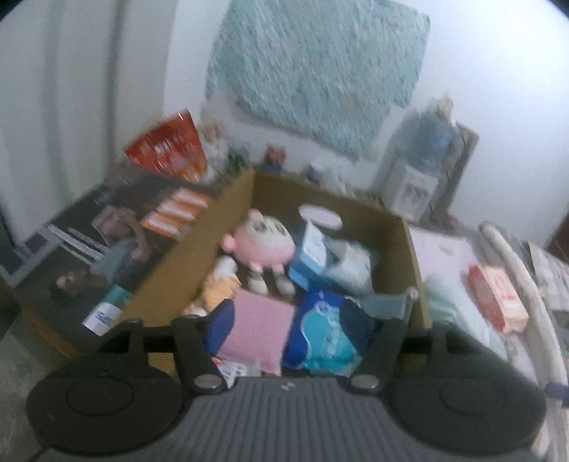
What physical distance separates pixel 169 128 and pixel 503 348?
1.502 meters

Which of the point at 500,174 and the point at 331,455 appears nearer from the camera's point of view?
the point at 331,455

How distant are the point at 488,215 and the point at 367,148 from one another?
1228 mm

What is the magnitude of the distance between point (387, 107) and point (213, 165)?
47.31 inches

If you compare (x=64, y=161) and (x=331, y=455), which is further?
(x=64, y=161)

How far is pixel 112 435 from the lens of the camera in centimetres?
3.4

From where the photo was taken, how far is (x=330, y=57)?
55.02 inches

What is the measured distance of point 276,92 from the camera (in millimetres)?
1556

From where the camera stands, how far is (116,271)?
1.327 ft

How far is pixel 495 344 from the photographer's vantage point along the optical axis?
280mm

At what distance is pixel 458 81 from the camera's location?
1305 mm

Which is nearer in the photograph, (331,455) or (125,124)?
(331,455)

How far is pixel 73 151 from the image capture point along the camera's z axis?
91.4 cm

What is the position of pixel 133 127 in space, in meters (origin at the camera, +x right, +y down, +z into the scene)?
(-0.839, -0.608, 1.183)

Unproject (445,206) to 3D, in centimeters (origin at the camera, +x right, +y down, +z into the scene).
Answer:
(116.1, -24.3, 172.0)

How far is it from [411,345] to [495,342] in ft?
1.156

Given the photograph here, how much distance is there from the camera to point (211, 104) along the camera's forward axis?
5.354ft

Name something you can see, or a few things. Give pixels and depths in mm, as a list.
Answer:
- brown cardboard box [413,256]: 343 mm
- pink plush toy [263,242]: 379 mm
- pink cloth [258,331]: 301 mm
- blue pack [327,338]: 291 mm
- dark printed carton [107,249]: 437 mm
- red snack bag [167,149]: 1255 mm
